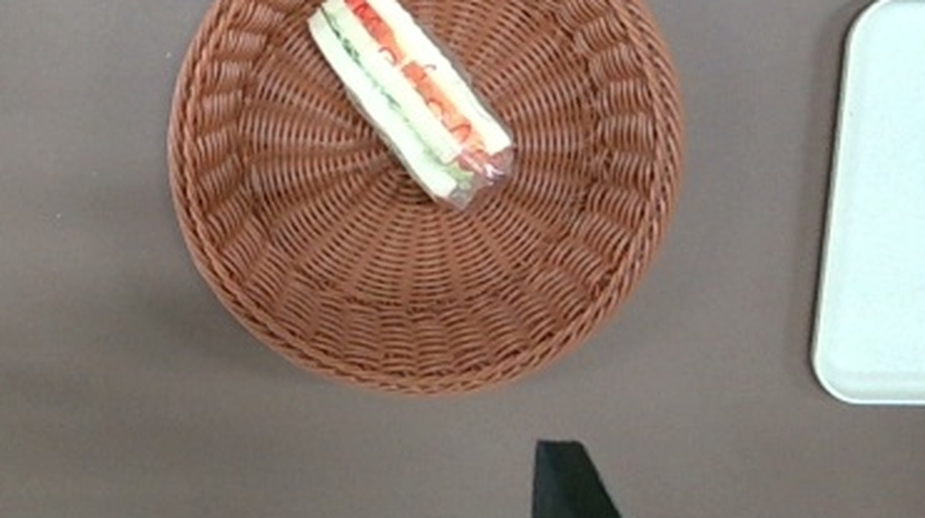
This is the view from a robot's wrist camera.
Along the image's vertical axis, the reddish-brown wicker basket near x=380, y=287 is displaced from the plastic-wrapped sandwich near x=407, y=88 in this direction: down.
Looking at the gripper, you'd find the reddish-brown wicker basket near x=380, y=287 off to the right in this shot.
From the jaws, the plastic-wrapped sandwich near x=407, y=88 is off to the right as seen in the photo.
